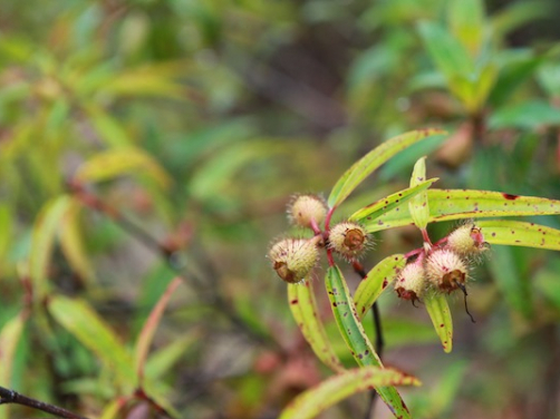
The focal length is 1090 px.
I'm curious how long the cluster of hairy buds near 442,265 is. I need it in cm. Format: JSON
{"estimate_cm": 2.3}

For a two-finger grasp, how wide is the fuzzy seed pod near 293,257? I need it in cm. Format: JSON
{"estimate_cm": 1.0}

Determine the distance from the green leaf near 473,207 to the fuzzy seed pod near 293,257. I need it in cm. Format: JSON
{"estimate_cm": 4.1}

